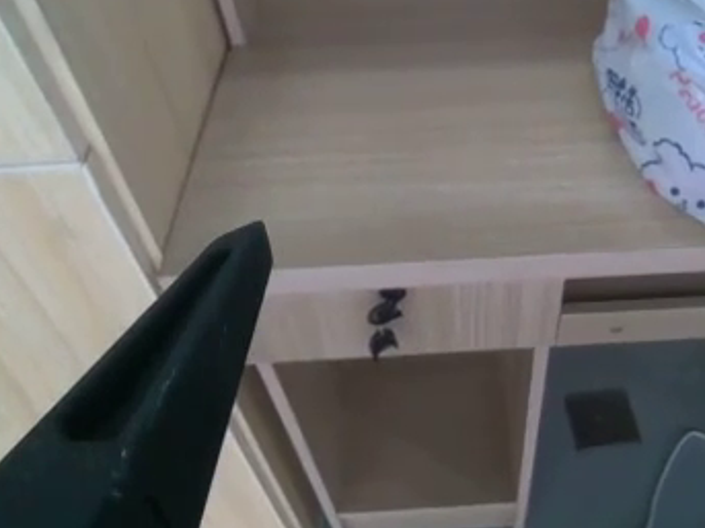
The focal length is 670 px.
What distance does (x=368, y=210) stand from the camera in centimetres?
54.0

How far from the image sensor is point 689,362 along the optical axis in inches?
42.77

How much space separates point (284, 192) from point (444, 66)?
21.4 centimetres

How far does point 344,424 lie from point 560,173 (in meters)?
0.57

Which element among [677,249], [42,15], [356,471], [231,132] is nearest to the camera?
[42,15]

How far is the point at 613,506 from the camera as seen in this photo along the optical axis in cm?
97.3

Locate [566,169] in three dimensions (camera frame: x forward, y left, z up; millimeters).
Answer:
(545, -178, 78)

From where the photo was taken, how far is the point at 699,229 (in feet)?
1.60

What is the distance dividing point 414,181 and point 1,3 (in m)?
0.30

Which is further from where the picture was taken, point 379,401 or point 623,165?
point 379,401

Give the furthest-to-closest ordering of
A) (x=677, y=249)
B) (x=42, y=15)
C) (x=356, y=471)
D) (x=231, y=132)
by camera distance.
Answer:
1. (x=356, y=471)
2. (x=231, y=132)
3. (x=677, y=249)
4. (x=42, y=15)

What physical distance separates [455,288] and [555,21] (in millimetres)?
336

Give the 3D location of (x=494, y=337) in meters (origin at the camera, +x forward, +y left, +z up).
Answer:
(0.583, -0.125, -0.065)

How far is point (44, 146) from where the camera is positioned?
0.43m

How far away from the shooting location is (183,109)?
1.943ft

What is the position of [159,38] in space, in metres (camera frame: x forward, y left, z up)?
(0.547, 0.142, 0.171)

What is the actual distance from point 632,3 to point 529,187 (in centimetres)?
17.1

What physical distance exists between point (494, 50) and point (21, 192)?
0.43 metres

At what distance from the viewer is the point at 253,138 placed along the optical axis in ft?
2.01

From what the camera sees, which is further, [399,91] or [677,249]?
[399,91]

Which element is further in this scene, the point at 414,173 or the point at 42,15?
the point at 414,173

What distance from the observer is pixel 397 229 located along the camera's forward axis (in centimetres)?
52.3

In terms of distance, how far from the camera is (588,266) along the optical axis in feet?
1.61
